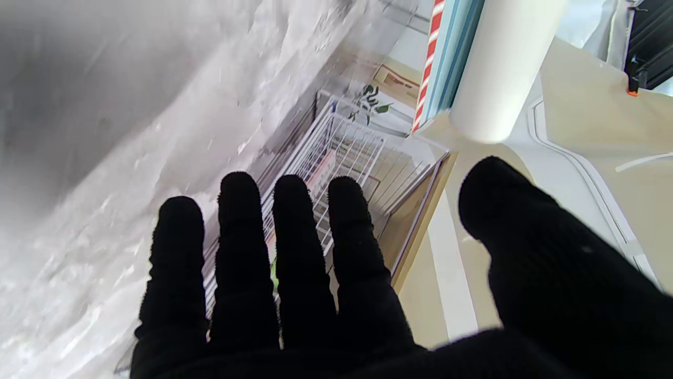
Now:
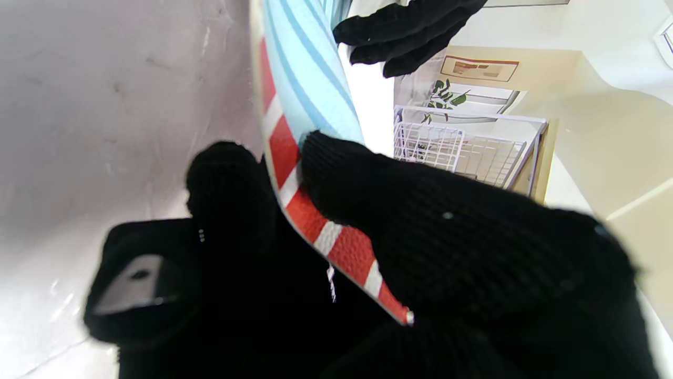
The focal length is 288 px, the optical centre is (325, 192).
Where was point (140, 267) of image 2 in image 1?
moved
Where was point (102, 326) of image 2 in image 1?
on the gripper
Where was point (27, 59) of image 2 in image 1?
out of view
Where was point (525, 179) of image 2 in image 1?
[420, 196]
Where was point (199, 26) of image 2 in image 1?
out of view
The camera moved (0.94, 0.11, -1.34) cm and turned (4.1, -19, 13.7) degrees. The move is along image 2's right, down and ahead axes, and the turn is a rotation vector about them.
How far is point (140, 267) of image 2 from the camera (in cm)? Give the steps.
In image 1: it moved, so can't triangulate
Depth ≈ 6.5 cm
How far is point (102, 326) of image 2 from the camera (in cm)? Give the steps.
In image 1: it moves with the camera, so can't triangulate
Depth ≈ 6.1 cm
